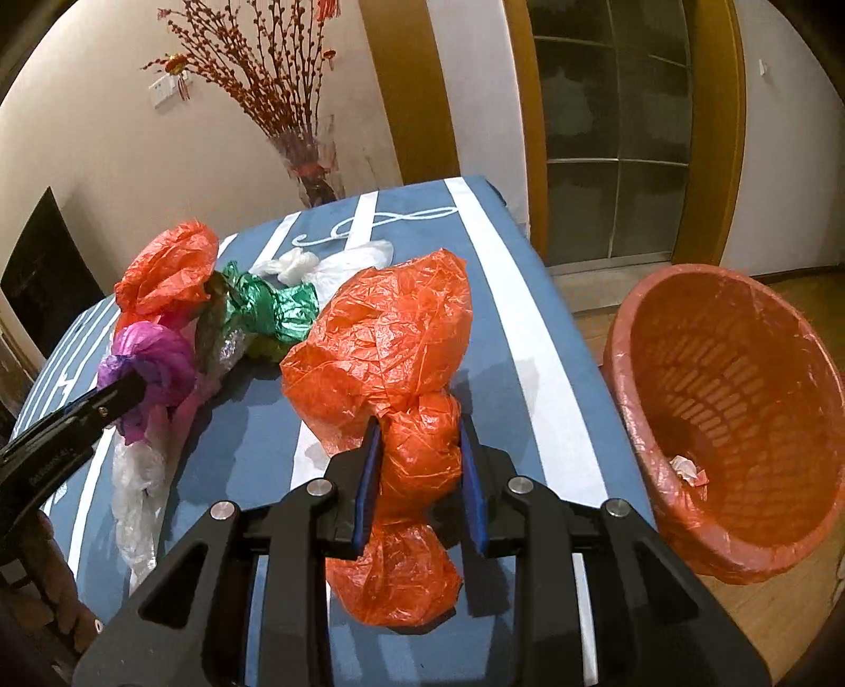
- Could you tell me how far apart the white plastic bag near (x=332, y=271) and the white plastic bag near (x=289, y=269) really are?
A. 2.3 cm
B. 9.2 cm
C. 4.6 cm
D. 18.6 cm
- C. 4.6 cm
